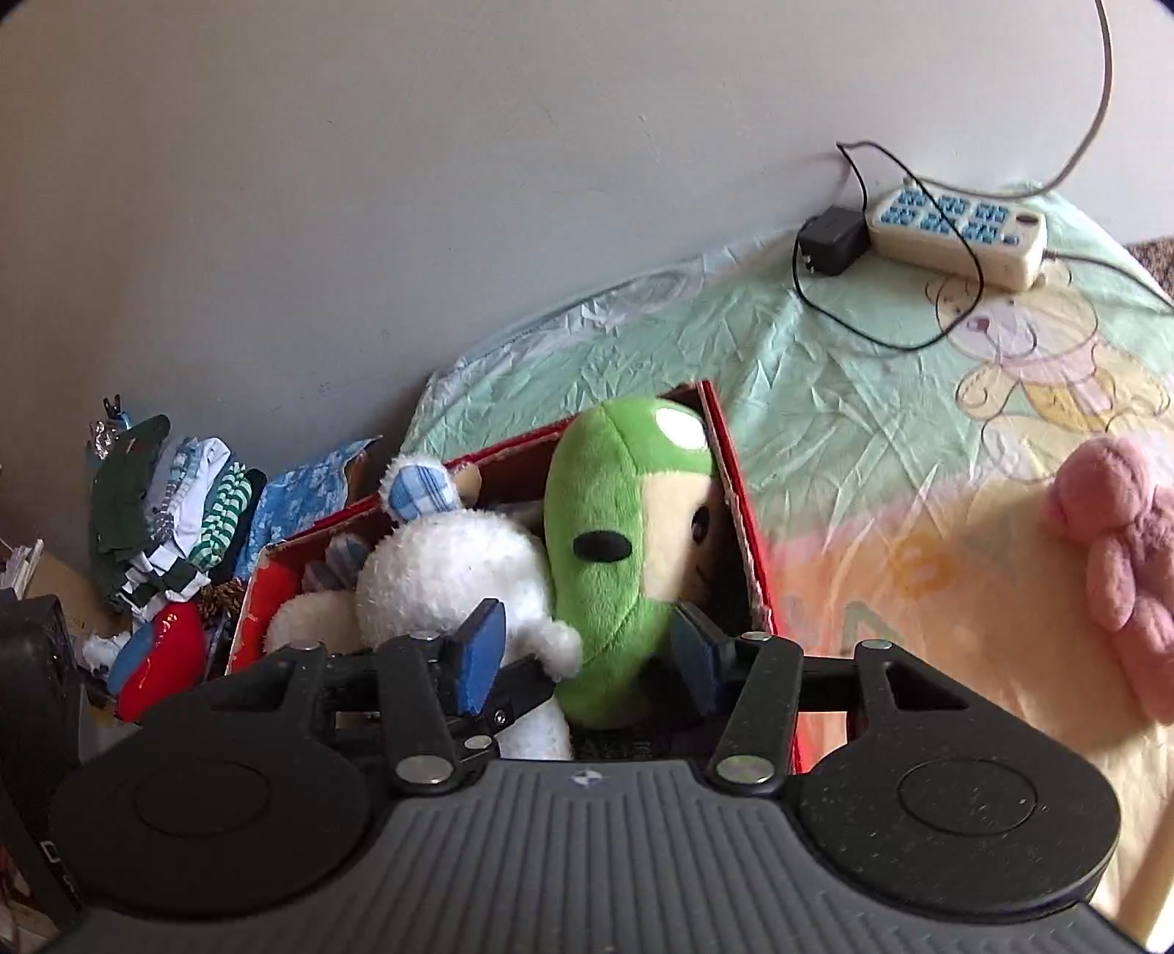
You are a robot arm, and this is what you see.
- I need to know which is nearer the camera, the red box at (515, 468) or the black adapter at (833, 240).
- The red box.
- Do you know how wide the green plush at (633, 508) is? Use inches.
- About 2.2 inches.
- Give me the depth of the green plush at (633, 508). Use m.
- About 0.184 metres.
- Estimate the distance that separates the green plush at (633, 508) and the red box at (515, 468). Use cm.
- About 9.0 centimetres.
